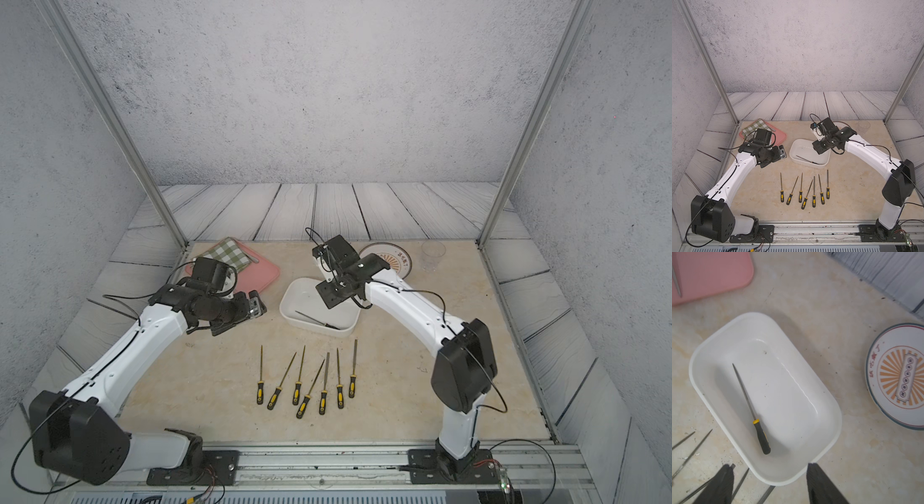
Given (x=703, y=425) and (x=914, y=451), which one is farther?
(x=914, y=451)

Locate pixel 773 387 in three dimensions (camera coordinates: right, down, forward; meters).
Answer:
(-0.049, 0.017, 0.274)

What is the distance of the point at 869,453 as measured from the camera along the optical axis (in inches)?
11.87

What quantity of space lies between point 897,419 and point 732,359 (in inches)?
13.05

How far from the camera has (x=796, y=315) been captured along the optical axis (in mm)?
313

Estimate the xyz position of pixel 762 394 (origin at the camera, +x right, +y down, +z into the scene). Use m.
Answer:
(-0.070, 0.031, 0.267)

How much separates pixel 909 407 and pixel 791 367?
0.803ft

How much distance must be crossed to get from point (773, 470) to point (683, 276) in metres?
0.401

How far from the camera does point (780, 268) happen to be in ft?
1.053

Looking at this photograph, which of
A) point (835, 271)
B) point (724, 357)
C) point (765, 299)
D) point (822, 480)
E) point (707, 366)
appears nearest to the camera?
point (822, 480)

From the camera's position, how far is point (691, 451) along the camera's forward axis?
22.7 cm

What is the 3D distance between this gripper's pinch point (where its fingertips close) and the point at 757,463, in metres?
0.153

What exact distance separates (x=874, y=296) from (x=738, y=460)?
43.5 cm

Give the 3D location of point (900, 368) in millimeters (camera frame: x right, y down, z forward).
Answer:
(204, -17, 337)

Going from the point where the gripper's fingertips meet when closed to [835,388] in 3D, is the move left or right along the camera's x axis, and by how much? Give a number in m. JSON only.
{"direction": "right", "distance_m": 0.091}

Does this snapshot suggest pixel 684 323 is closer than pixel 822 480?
No

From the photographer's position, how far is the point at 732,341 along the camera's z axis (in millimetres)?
242

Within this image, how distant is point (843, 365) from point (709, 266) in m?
0.349

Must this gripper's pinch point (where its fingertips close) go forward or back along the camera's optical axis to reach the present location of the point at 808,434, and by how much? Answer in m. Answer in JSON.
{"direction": "forward", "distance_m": 0.177}

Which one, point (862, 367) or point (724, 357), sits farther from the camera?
point (862, 367)

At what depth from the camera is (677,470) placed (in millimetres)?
217

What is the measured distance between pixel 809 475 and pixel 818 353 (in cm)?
24.5

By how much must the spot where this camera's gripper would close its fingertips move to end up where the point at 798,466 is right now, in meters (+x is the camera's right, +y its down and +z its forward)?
(0.017, 0.073, 0.124)

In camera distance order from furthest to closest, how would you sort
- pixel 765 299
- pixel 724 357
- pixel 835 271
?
pixel 835 271 > pixel 765 299 > pixel 724 357

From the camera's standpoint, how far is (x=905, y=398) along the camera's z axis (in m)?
0.328

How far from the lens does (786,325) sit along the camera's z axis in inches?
11.97

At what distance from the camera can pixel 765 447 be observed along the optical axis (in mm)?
243
